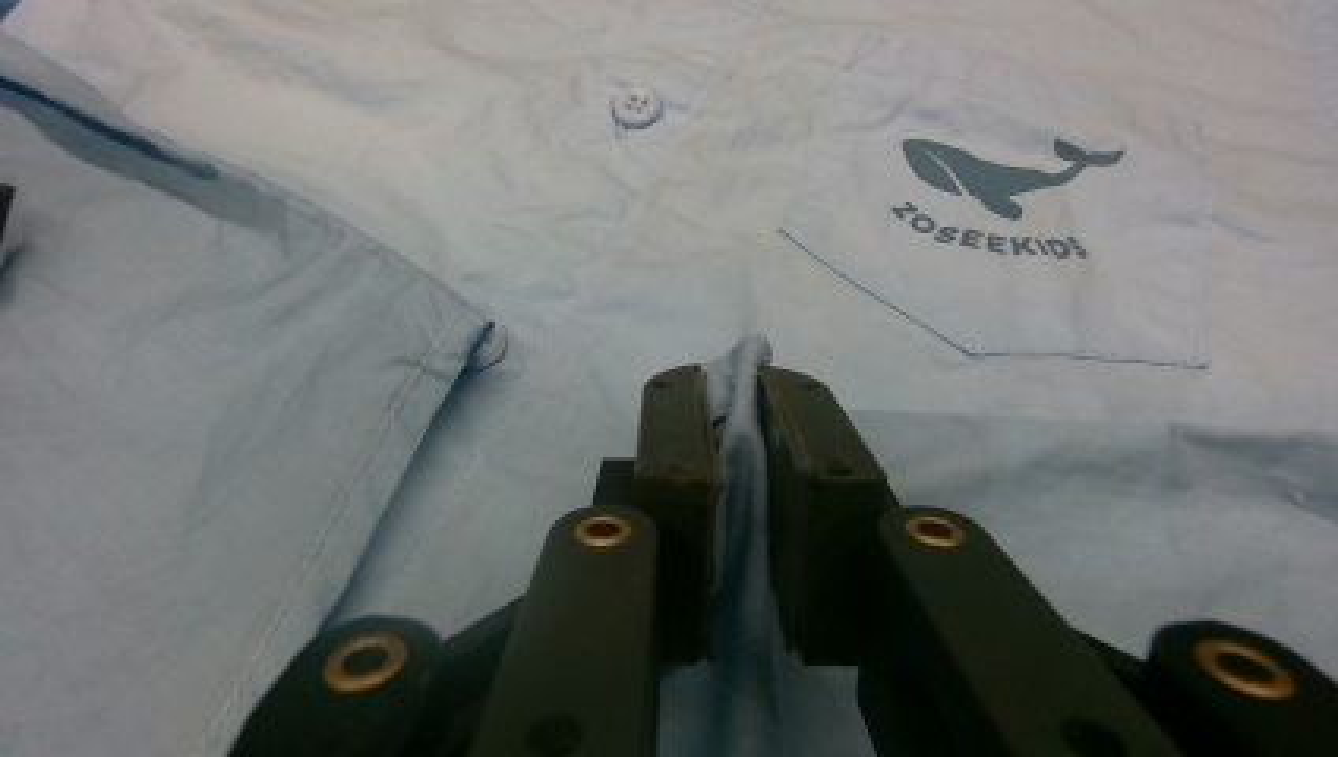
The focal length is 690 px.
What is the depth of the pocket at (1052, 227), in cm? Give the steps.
True size: about 8.4 cm
Opposite edges: (816, 157), (1200, 272)
Size in the image = sqrt((1200 - 816)^2 + (272 - 157)^2) = 401 px
Depth = focal length * true size / size in the image = 690 * 8.4 / 401 = 14.5 cm
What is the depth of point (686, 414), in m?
0.088
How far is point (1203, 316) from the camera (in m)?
0.136
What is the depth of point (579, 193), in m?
0.151
